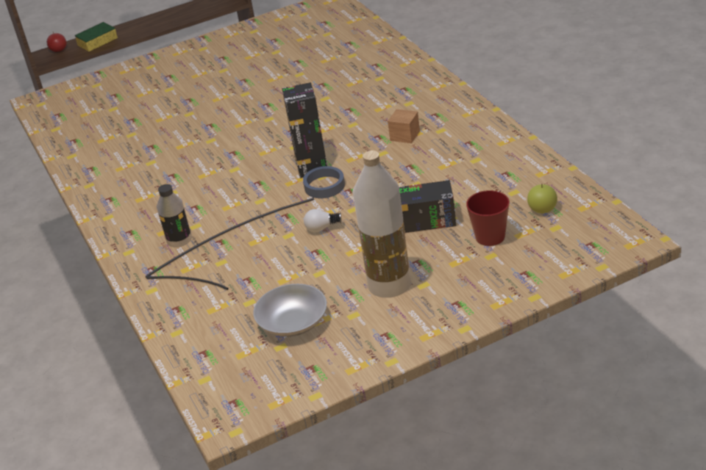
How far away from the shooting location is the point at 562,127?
154.23 inches

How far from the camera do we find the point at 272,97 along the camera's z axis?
116.71 inches

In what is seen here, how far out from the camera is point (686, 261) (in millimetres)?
3286

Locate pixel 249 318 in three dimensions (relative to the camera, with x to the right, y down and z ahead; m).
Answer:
(-0.205, 0.165, 2.279)

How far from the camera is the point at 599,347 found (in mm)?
3053

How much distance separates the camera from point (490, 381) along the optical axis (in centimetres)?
300.6

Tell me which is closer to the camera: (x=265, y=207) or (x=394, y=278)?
(x=394, y=278)

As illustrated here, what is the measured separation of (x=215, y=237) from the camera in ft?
8.22

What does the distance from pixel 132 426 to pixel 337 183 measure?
3.140 ft

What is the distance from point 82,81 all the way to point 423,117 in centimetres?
100.2

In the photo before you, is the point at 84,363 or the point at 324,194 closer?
the point at 324,194

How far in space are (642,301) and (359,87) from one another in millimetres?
991

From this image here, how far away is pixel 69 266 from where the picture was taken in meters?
3.65

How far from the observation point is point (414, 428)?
9.544ft

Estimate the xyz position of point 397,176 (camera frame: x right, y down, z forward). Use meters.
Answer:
(0.101, -0.133, 2.605)

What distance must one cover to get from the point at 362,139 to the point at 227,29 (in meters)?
0.77

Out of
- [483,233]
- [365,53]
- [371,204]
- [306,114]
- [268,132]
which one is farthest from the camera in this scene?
[365,53]
